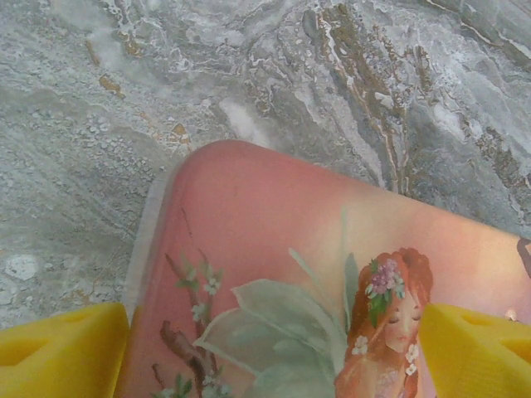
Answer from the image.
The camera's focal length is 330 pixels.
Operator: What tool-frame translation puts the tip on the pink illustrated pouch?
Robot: The pink illustrated pouch is 3 mm to the right, 20 mm up and 4 mm back.
